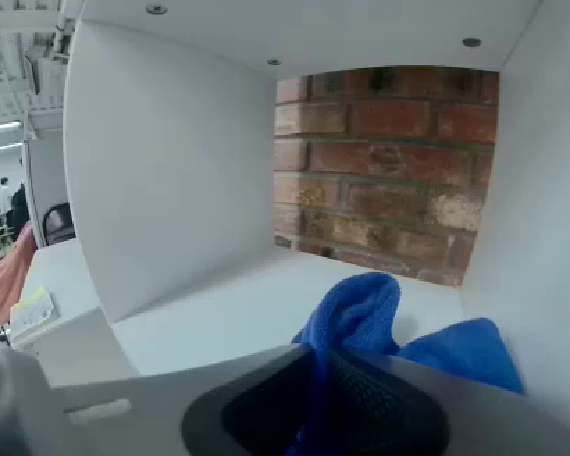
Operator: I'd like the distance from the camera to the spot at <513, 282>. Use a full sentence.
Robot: Looking through the camera, the spot at <513, 282> is about 0.071 m away.
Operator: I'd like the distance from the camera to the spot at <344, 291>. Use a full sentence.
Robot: Looking through the camera, the spot at <344, 291> is about 0.110 m away.
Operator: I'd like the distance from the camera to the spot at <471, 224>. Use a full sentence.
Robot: Looking through the camera, the spot at <471, 224> is about 0.214 m away.
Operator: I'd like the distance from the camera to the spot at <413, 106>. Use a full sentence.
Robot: Looking through the camera, the spot at <413, 106> is about 0.229 m away.
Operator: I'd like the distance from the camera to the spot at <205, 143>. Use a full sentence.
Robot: Looking through the camera, the spot at <205, 143> is about 0.202 m away.
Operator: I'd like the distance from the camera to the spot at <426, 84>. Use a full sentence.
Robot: Looking through the camera, the spot at <426, 84> is about 0.210 m away.
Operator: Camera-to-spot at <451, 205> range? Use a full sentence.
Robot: The estimated depth of the spot at <451, 205> from the camera is 0.228 m.
